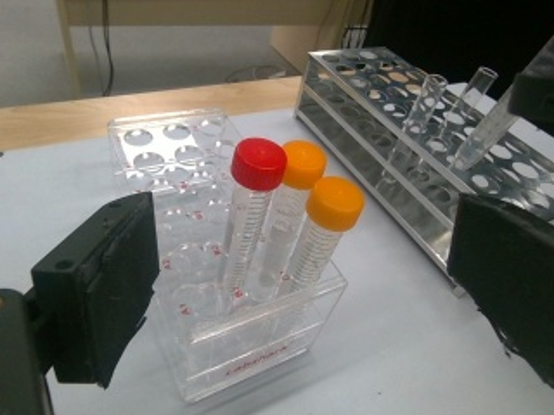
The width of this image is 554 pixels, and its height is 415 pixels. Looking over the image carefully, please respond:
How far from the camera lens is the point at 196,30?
2.304 meters

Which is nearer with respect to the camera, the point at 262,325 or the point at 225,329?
the point at 225,329

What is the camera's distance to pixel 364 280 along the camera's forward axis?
272mm

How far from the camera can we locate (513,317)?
0.078 m

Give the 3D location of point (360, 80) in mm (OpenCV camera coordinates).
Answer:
(75, -115, 341)

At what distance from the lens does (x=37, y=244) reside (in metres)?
0.241

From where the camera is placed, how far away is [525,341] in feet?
0.248

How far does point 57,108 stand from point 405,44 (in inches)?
51.96

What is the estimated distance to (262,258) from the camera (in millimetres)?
182

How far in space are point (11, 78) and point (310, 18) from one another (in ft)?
4.361

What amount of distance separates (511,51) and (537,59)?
1074mm

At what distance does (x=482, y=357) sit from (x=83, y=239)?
260mm

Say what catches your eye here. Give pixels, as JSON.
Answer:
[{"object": "clear plastic rack", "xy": [160, 151]}]

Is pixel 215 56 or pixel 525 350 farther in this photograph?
pixel 215 56

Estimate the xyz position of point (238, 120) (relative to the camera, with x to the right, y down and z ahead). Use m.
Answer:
(-0.041, -0.090, 0.388)

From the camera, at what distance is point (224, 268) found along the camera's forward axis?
0.174 metres

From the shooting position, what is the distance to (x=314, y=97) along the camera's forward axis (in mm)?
374

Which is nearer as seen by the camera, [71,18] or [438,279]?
[438,279]
